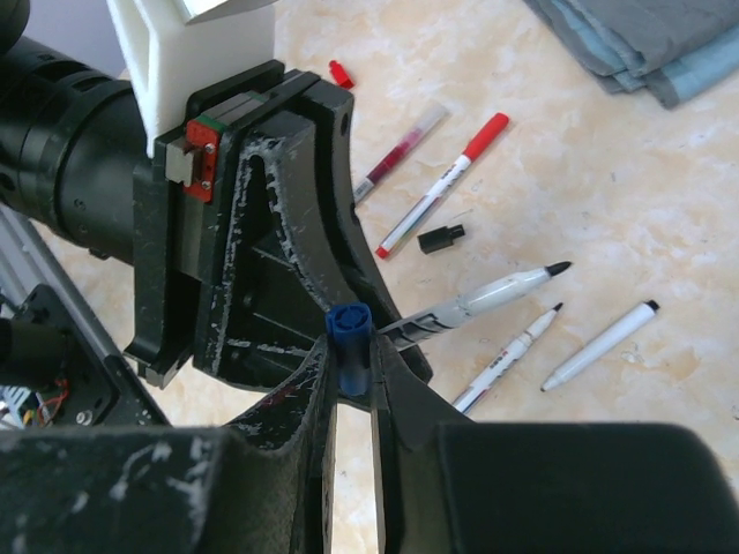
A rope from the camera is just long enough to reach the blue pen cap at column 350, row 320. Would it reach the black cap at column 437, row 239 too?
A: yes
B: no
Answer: B
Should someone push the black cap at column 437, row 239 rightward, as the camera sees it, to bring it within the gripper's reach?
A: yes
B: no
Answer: B
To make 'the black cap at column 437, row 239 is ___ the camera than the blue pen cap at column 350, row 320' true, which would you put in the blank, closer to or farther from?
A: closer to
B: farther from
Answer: B
